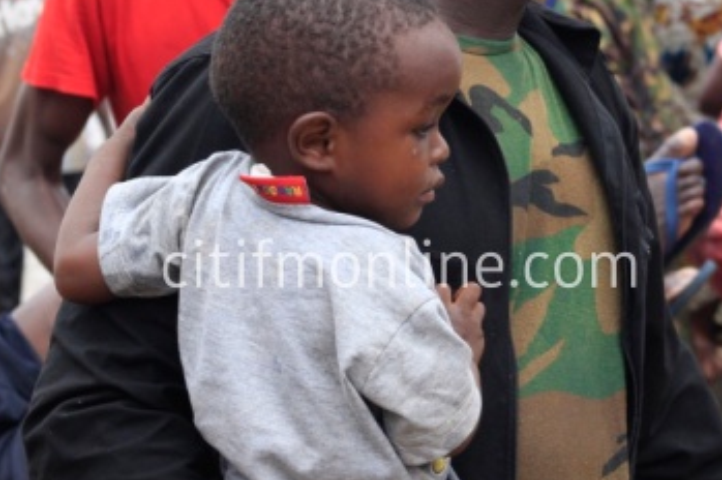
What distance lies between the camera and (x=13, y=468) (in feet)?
13.1

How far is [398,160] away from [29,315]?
2345mm

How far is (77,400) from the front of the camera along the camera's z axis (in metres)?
2.13

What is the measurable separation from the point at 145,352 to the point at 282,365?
18 cm

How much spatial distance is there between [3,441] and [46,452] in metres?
1.96

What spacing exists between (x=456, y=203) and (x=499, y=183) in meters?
0.07

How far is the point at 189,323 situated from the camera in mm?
2078

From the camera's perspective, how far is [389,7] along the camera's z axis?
204cm

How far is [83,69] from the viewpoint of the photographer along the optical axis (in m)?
4.13

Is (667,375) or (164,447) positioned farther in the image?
(667,375)

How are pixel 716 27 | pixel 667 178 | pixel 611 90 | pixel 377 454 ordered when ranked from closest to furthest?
1. pixel 377 454
2. pixel 611 90
3. pixel 667 178
4. pixel 716 27

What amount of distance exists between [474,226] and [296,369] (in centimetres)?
33

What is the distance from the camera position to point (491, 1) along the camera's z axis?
2.38m

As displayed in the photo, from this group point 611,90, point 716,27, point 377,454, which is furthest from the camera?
point 716,27

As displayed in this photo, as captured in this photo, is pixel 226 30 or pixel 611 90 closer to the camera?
pixel 226 30

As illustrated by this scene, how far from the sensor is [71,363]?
7.12 feet

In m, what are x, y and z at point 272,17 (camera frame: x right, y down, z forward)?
(-0.09, -0.22, 2.03)

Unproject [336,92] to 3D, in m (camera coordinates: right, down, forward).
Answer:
(-0.02, -0.15, 2.03)

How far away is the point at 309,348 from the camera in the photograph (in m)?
2.01

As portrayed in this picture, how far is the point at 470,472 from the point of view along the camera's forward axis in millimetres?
2241

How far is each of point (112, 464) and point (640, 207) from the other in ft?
2.47

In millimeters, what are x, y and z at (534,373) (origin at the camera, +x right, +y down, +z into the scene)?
(196, 151, 2324)

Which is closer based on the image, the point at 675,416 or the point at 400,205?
the point at 400,205
